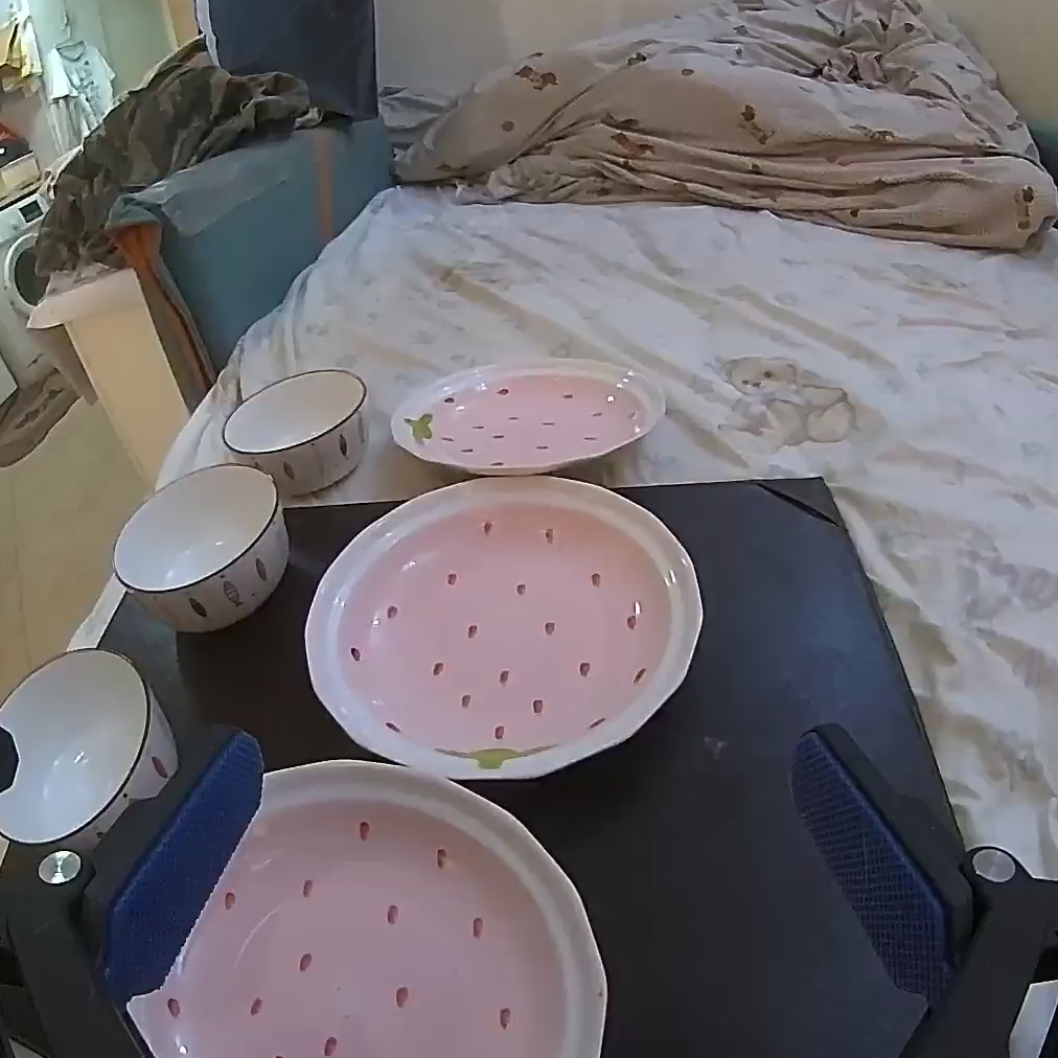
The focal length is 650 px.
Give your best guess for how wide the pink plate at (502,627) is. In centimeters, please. 19.5 cm
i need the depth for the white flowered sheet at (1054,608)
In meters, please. 0.273 m
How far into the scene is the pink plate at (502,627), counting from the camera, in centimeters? 34.0 cm
